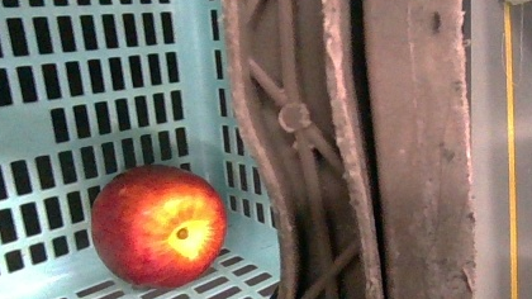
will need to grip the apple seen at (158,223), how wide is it I'd put it at 3.1 in.
